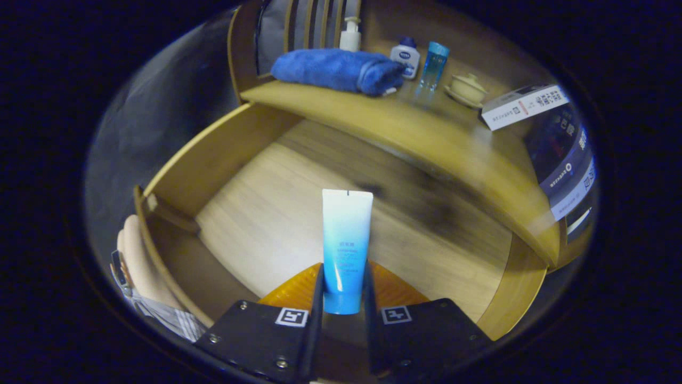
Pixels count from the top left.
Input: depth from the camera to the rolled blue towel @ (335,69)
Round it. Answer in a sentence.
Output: Seen from the camera, the rolled blue towel @ (335,69) lies at a depth of 13 cm.
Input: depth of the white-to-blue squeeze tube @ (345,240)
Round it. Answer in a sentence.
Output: Seen from the camera, the white-to-blue squeeze tube @ (345,240) lies at a depth of 12 cm.
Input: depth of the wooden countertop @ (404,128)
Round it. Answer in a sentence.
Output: Seen from the camera, the wooden countertop @ (404,128) lies at a depth of 13 cm.
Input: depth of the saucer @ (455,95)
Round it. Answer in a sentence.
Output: Seen from the camera, the saucer @ (455,95) lies at a depth of 20 cm.
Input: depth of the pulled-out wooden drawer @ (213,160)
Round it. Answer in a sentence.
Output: Seen from the camera, the pulled-out wooden drawer @ (213,160) lies at a depth of 19 cm.
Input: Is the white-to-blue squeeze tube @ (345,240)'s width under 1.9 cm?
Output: Nope
